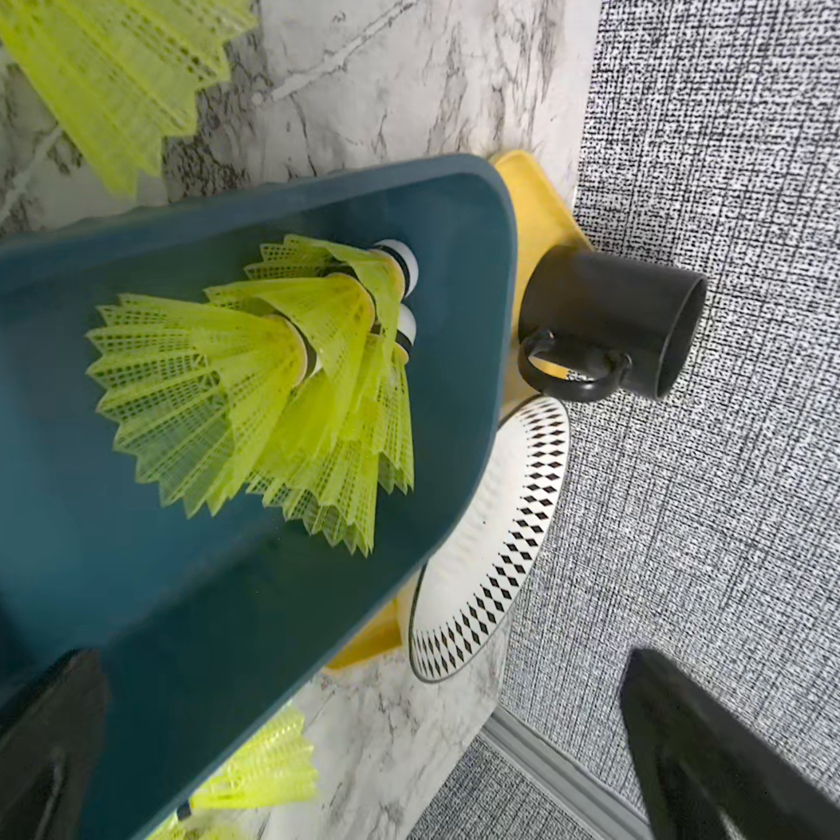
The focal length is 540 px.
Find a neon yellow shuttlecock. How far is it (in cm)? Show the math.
Position in the image: (201, 369)
Edges: (87, 337), (270, 437)
Size in pixels = √((270 - 87)² + (437 - 337)²) = 209 px
Physical size ≈ 6.2 cm
Distance = focal length × physical size / size in pixels = 540 × 6.2 / 209 = 16.0 cm
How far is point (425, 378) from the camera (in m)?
0.254
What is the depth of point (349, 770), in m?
0.416
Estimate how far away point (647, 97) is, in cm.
38.4
